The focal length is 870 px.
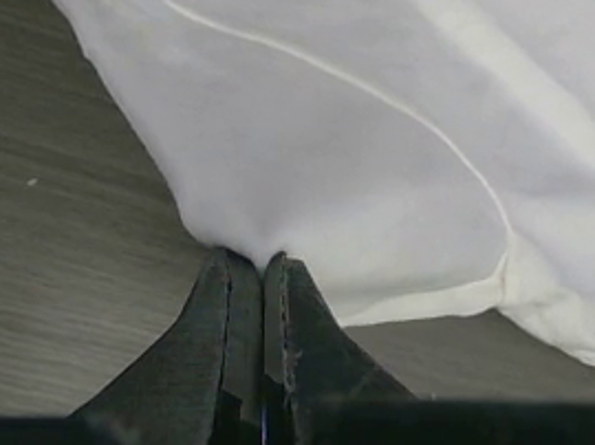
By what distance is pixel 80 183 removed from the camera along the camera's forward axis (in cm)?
34.3

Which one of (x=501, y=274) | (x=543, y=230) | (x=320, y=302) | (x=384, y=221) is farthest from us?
(x=543, y=230)

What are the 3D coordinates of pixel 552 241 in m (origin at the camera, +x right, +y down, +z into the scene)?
(0.119, 0.008, 0.410)

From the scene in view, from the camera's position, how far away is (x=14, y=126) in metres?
0.334

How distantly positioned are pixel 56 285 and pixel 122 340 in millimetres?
34

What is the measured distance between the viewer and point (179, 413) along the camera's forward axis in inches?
3.17

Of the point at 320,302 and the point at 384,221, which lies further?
the point at 384,221

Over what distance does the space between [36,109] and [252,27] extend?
3.59 inches

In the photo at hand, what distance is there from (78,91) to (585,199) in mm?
240

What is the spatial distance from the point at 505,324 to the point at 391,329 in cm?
6.2

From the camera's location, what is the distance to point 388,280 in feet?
1.072

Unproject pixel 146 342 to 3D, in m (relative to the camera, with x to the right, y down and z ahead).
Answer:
(-0.061, 0.048, 0.352)

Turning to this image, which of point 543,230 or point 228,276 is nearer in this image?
point 228,276

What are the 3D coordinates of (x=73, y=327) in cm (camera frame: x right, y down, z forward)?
(-8.8, 4.1, 34.1)

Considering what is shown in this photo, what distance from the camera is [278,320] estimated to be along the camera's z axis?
4.33 inches

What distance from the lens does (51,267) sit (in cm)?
33.8

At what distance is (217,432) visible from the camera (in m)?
0.074

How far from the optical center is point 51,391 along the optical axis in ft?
1.106

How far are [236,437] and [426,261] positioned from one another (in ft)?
0.856

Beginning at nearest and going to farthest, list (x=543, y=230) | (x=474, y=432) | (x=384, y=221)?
(x=474, y=432), (x=384, y=221), (x=543, y=230)

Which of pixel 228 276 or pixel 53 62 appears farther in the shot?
pixel 53 62

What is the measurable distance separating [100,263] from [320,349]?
10.21 inches

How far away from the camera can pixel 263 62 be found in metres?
0.334
